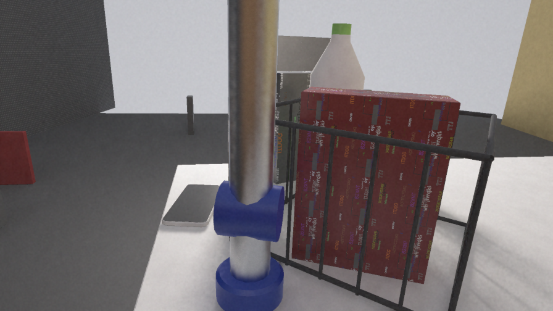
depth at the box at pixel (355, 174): 39.3 centimetres.
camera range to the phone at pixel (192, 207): 56.6 centimetres.
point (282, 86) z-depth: 63.9 centimetres.
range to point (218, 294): 35.6 centimetres.
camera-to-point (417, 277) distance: 40.8 centimetres.
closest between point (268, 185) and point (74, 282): Point (268, 185).
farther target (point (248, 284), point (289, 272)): Point (289, 272).
